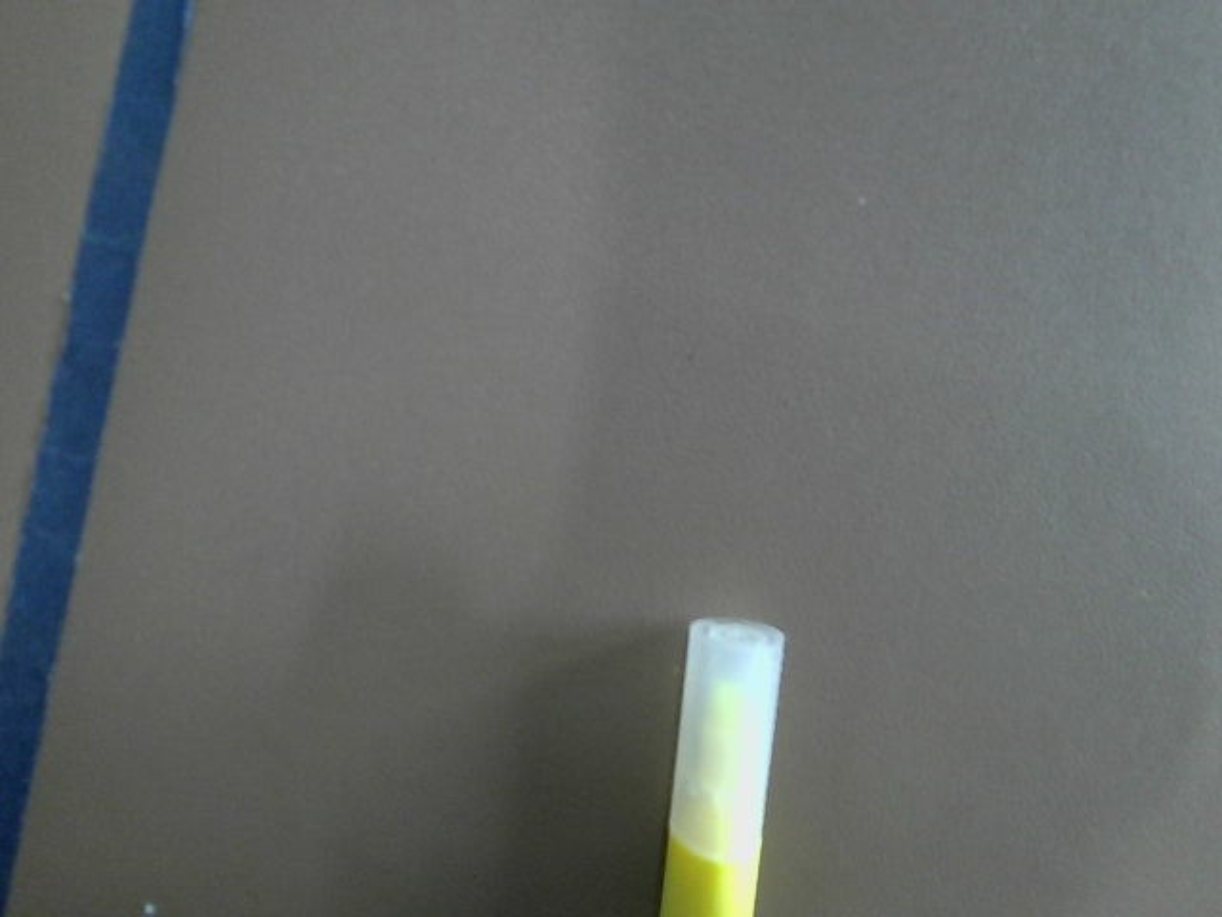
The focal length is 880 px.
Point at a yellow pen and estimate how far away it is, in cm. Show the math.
Location: (732, 679)
Edges: (676, 765), (768, 775)
Span in pixels = √((768 − 676)² + (775 − 765)²) = 93 px
Actual span ≈ 1.5 cm
Depth = focal length × actual span / span in pixels = 880 × 1.5 / 93 = 14.2 cm
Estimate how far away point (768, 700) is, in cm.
14.5
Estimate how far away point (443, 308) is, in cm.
14.5
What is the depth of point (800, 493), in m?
0.149
